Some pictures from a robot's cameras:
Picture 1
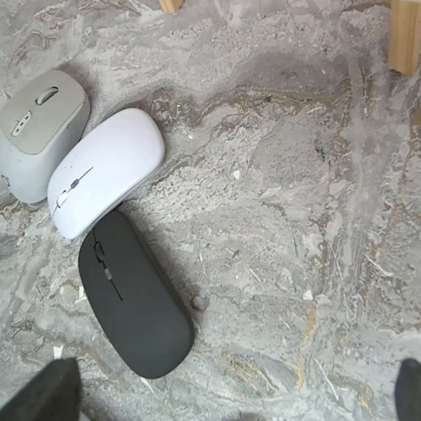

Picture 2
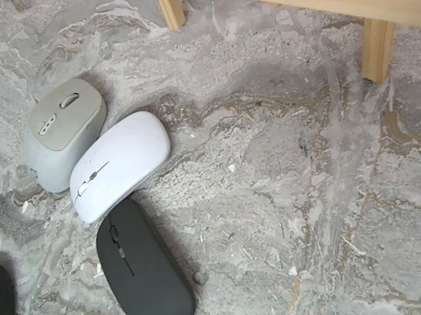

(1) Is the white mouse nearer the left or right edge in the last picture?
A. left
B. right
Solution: A
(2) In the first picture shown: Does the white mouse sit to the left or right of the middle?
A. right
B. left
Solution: B
